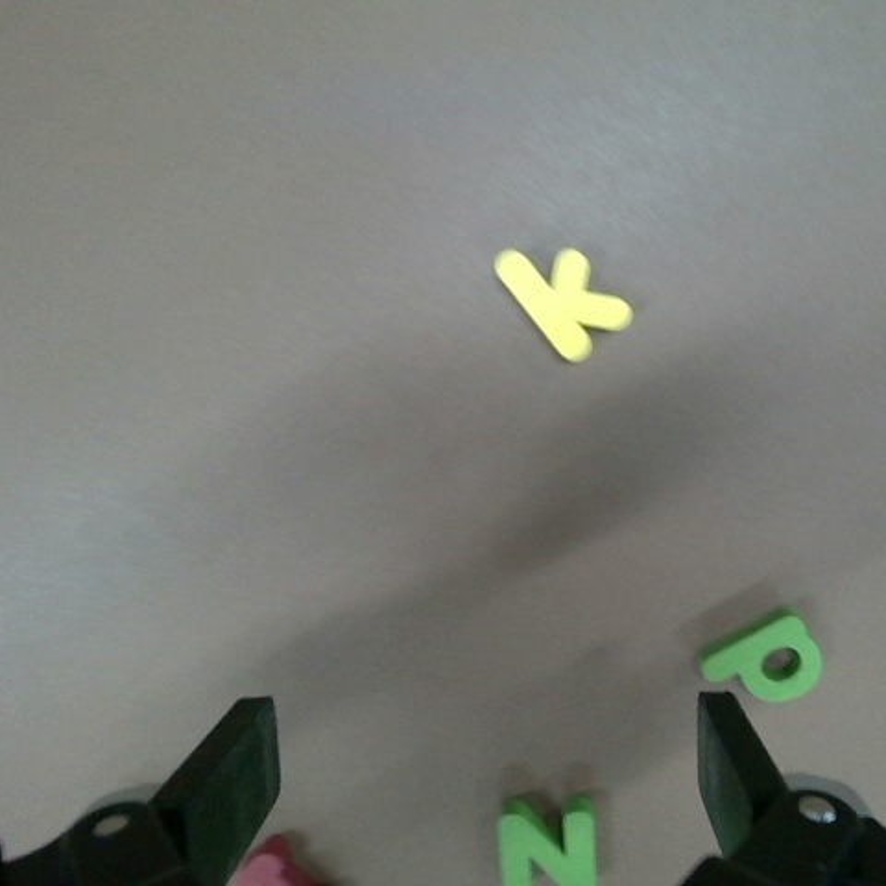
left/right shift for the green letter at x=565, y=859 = Right 2.1cm
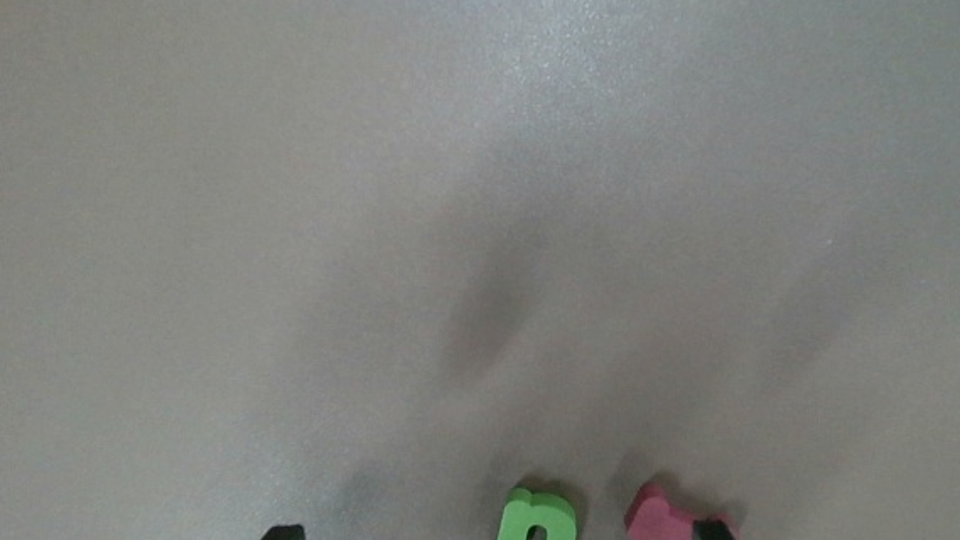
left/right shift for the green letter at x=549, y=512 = Right 1.3cm
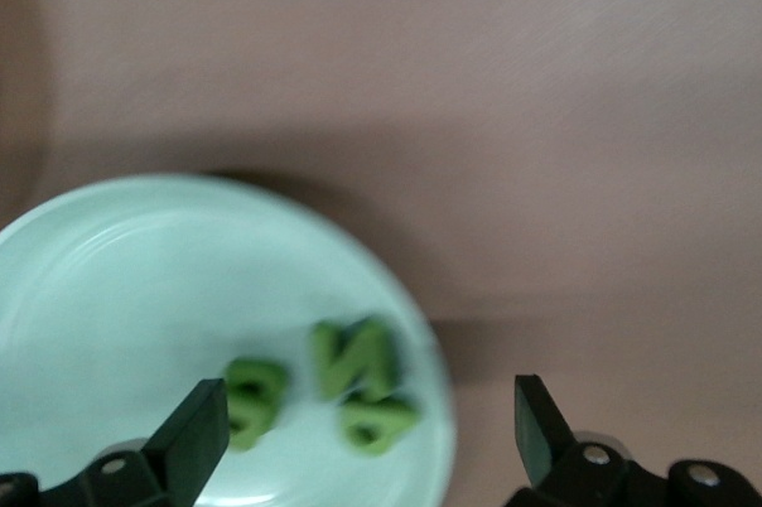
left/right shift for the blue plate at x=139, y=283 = Left 9.7cm
